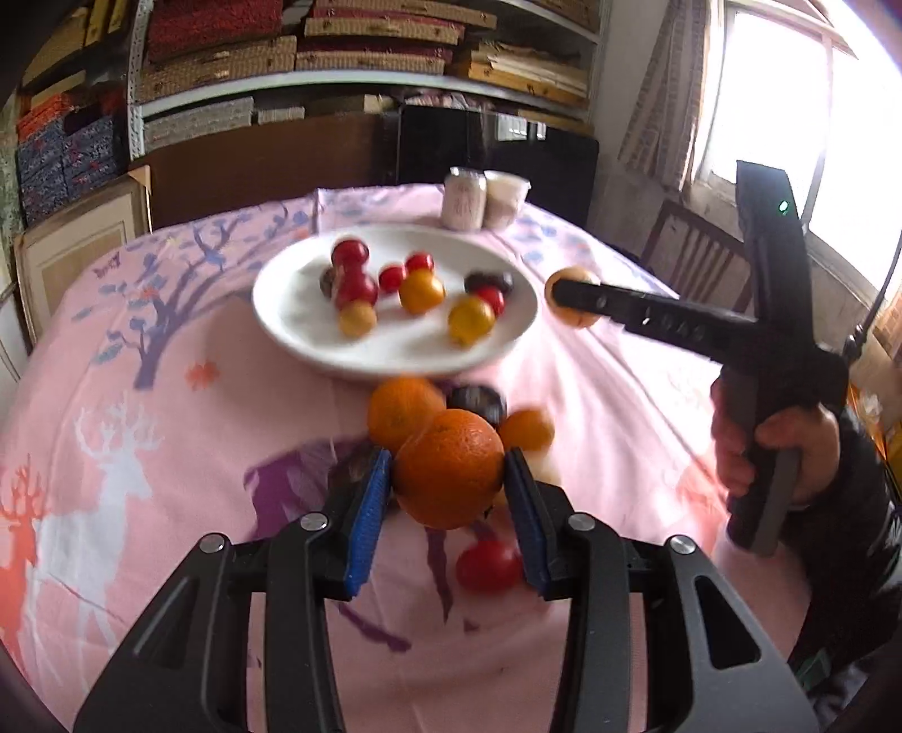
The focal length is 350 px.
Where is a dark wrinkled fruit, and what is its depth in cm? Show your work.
Position in the image: (474, 281)
Edge pixels: (464, 283), (513, 284)
Size in pixels = sqrt((513 - 464)**2 + (284 - 283)**2) = 49 px
Actual size ~ 4.7 cm
Distance from the camera = focal length * actual size / size in pixels = 350 * 4.7 / 49 = 33.6 cm
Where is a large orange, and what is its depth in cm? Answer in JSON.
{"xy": [449, 469], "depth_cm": 10.6}
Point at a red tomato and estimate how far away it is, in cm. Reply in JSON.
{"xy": [490, 566], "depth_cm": 14.4}
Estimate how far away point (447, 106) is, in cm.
102.1
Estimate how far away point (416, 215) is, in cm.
51.8
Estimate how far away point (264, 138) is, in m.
0.808
